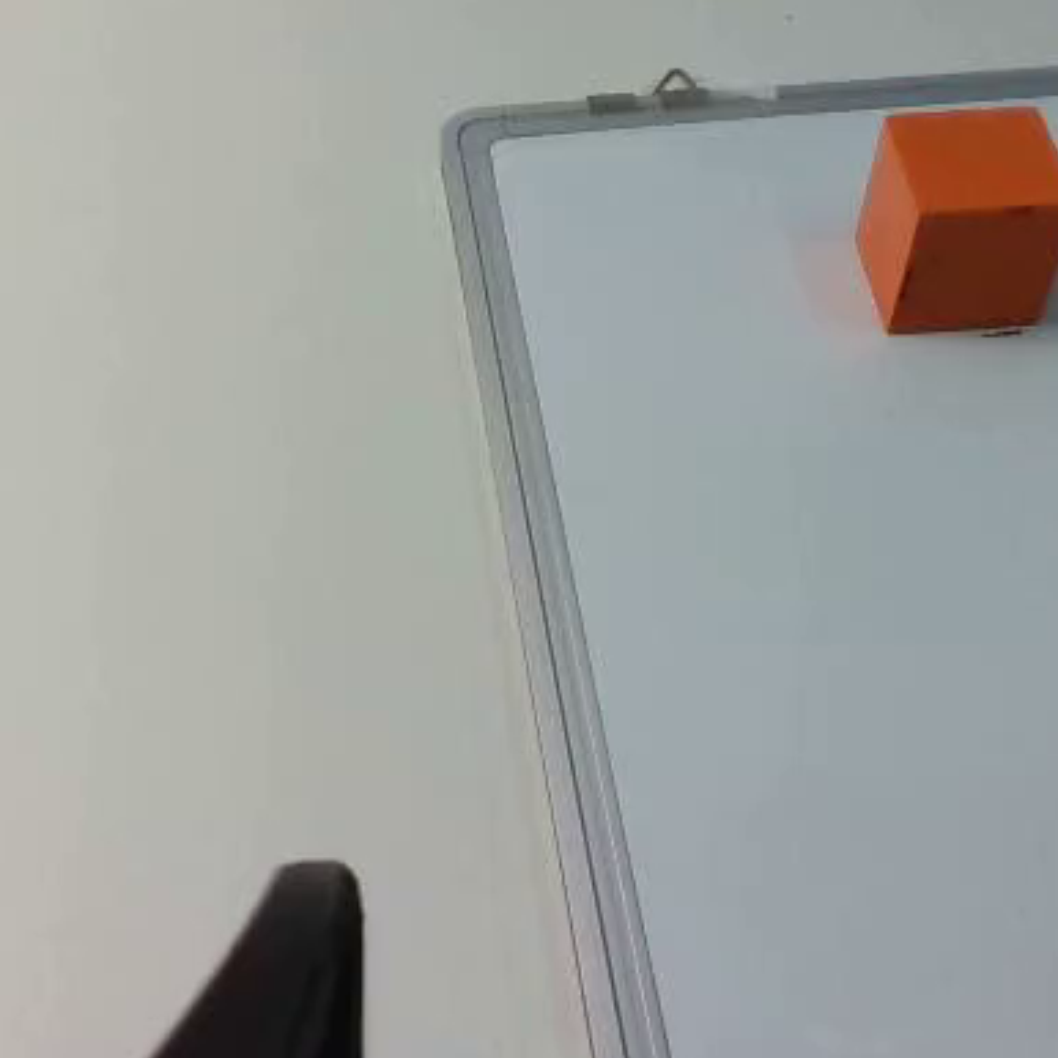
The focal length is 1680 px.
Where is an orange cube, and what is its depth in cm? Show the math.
Pixel: (971, 195)
Endpoints: (962, 110), (974, 326)
Size in pixels = √((974 − 962)² + (326 − 110)²) = 216 px
True size ≈ 6.7 cm
Depth = focal length × true size / size in pixels = 1680 × 6.7 / 216 = 52.1 cm
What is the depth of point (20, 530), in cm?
49.7
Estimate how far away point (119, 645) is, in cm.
46.8
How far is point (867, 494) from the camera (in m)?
0.499
